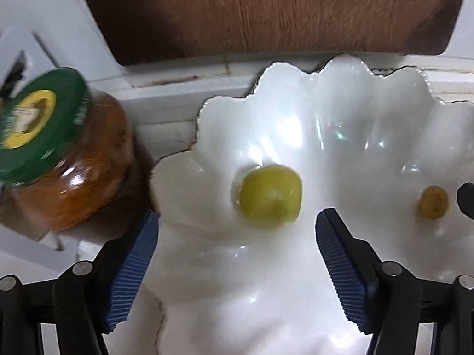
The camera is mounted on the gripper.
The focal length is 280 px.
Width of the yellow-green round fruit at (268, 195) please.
About 1.8 inches.

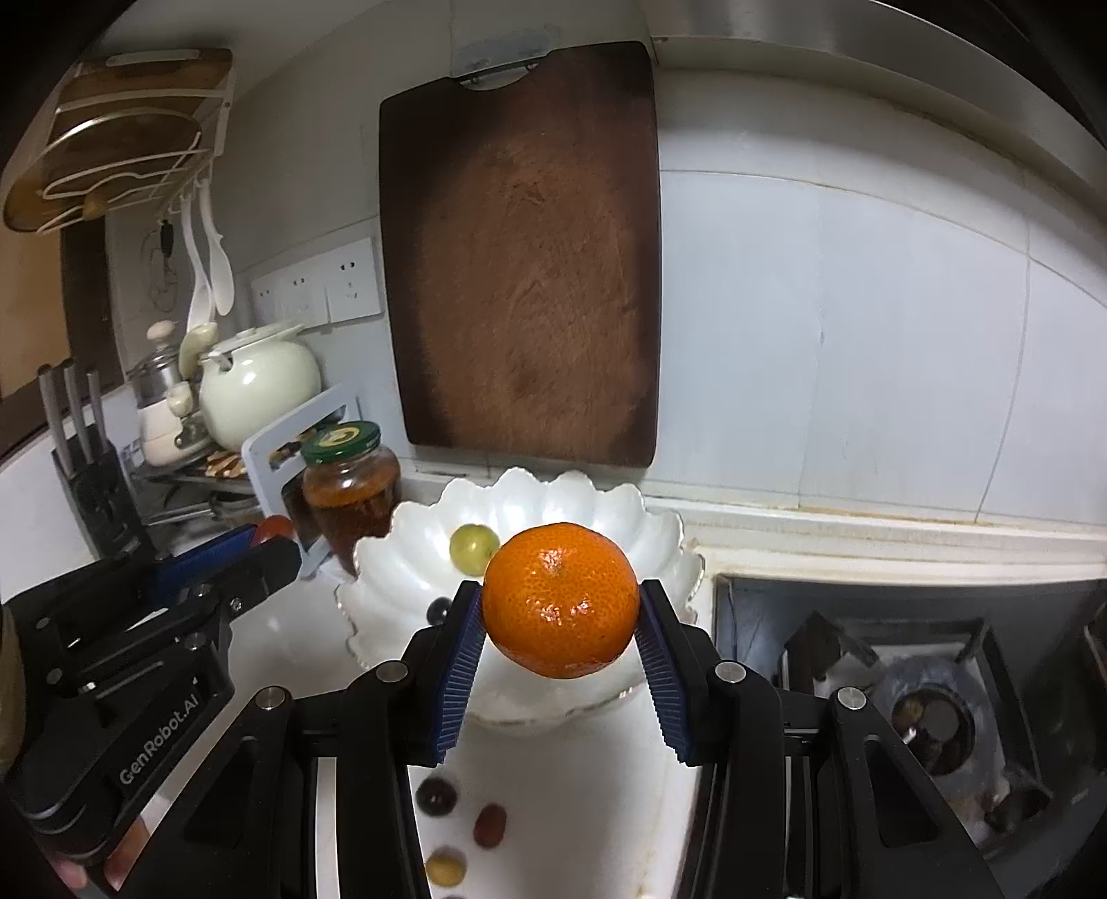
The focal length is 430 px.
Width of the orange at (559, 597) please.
About 1.6 inches.

